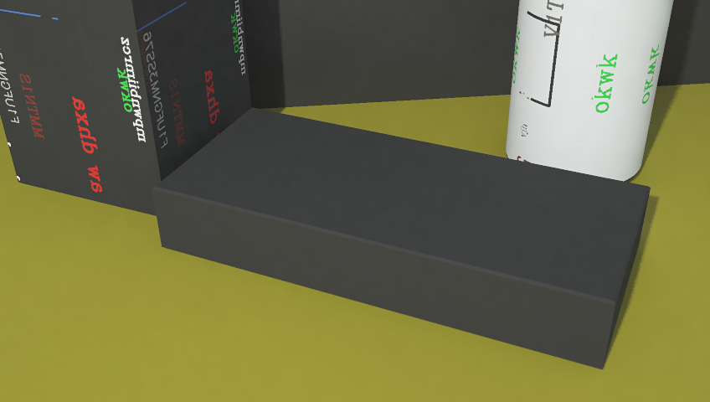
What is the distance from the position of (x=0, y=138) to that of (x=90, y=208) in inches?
3.07

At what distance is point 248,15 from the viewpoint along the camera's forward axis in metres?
0.362

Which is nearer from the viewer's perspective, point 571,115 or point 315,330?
point 315,330

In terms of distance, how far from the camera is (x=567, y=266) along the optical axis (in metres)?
0.242

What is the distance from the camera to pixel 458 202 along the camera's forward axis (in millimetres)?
271

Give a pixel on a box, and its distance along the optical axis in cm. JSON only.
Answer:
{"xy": [414, 229], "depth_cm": 25.9}

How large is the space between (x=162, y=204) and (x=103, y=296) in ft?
0.117

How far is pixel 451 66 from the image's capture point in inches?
15.15

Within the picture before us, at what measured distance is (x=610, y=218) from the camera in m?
0.262

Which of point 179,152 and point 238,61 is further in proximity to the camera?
point 238,61

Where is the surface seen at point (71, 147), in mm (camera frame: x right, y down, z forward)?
(-105, -20, 311)

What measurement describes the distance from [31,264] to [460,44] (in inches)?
8.05

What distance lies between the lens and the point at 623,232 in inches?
10.06

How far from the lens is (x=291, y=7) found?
36.3cm

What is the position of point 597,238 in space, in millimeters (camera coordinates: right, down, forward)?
(73, 11, 253)

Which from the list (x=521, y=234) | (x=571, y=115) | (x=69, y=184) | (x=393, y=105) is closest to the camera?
(x=521, y=234)

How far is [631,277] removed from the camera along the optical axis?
0.278m

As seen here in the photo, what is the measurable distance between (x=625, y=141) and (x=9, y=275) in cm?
22.2
